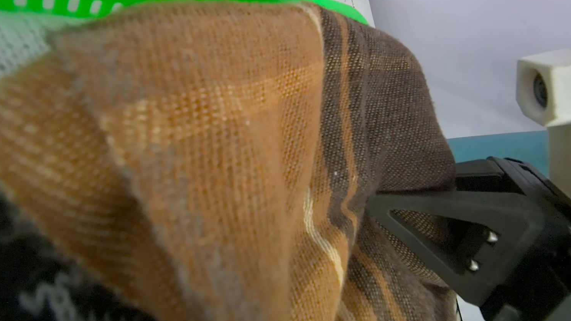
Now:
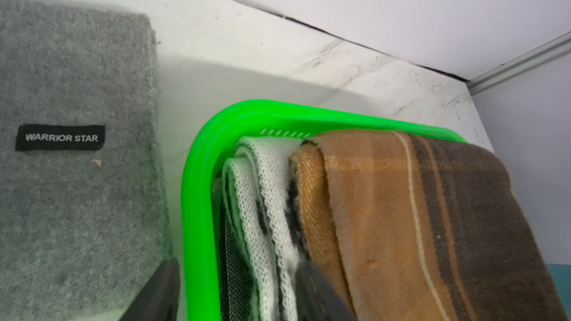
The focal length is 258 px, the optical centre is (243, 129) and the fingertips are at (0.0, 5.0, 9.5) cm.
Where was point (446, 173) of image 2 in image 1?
[360, 74]
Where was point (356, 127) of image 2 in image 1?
out of view
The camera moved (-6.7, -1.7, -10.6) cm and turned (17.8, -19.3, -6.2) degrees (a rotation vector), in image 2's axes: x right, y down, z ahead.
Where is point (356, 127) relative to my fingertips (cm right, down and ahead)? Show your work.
Match in image 1: out of view, so can't triangulate
Depth by eye ≈ 23.3 cm
Right of the camera = (x − centre x) × depth / focal length = (356 − 243) × 23.3 / 258 = 10.2 cm
Down from the camera = (y − centre y) × depth / focal length = (127 − 129) × 23.3 / 258 = -0.2 cm
From the fingertips = (right, down, depth) − fingertips = (10.2, -0.2, 23.3) − (0.0, 5.0, 9.5) = (10.2, -5.2, 13.8) cm
Between the fingers? no
